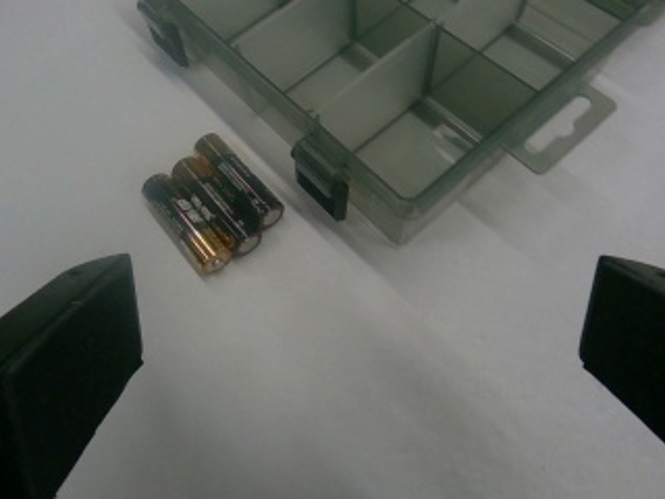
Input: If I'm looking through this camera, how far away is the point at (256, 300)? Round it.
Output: The depth is 0.18m.
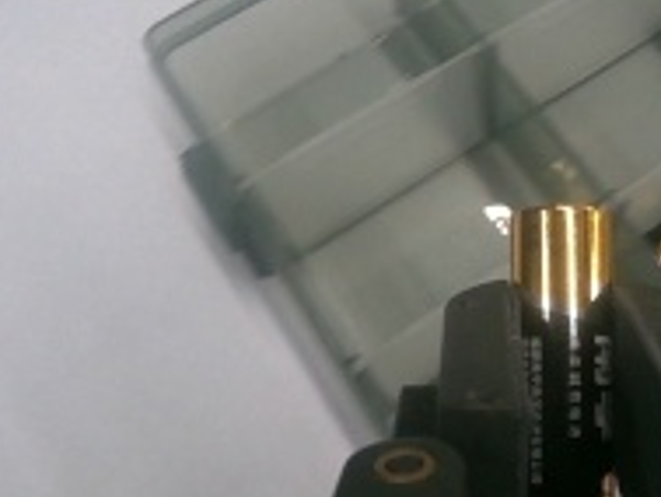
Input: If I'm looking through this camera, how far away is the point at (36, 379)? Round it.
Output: The depth is 0.21m.
